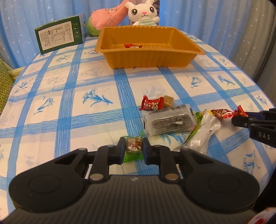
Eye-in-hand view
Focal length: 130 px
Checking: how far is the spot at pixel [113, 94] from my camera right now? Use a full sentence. The distance between the lens and the spot at pixel [113, 94] is 25.4cm.
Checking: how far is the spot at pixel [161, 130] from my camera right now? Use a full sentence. The distance between the lens and the spot at pixel [161, 130] is 18.2cm.
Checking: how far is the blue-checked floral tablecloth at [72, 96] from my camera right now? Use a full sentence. The distance between the lens and the blue-checked floral tablecloth at [72, 96] is 24.9cm.
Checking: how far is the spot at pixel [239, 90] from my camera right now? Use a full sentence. The distance between the lens and the spot at pixel [239, 90] is 28.1cm.
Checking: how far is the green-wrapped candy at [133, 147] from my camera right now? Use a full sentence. The distance between the lens and the green-wrapped candy at [133, 147] is 13.8cm.
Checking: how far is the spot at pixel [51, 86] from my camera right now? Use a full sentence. The distance between the lens and the spot at pixel [51, 86] is 27.4cm.
